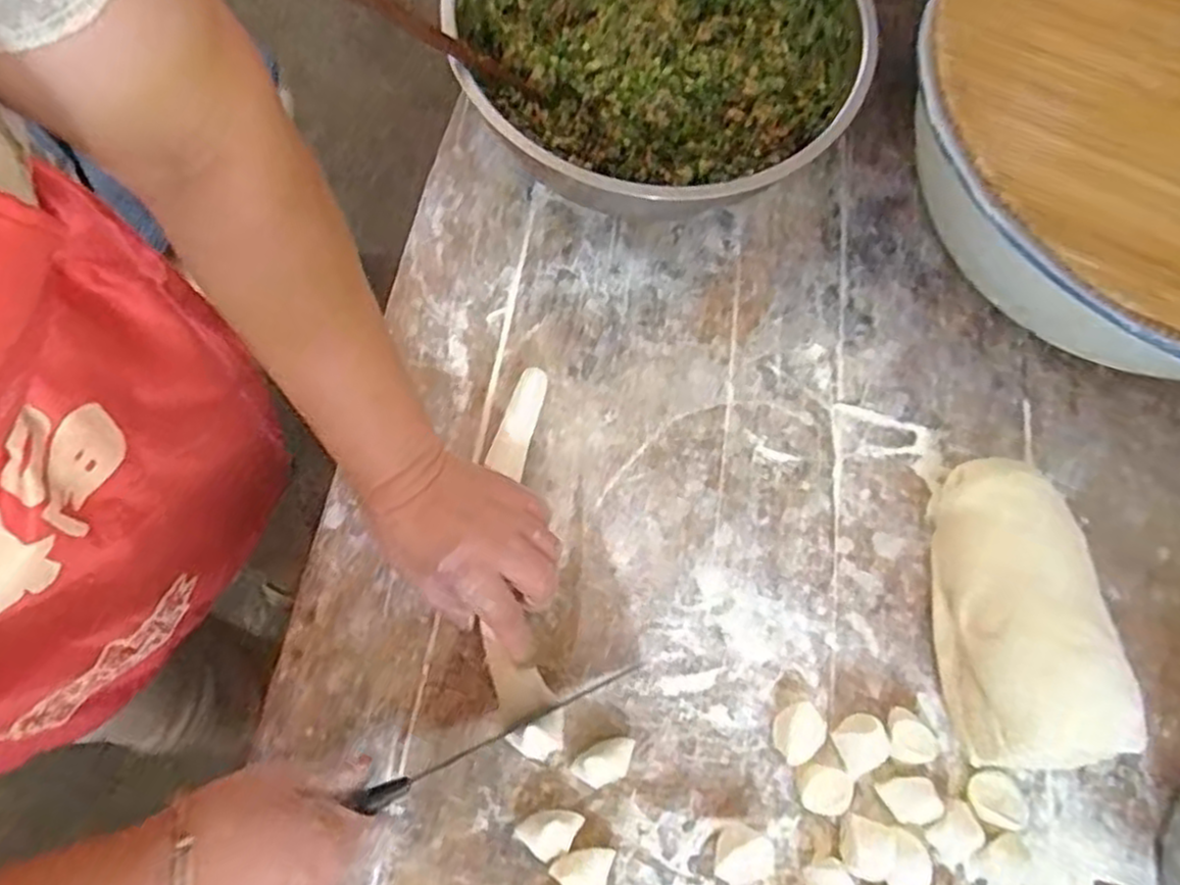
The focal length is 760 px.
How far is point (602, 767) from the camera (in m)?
0.444
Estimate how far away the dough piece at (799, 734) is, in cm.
46.5
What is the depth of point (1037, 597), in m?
0.422
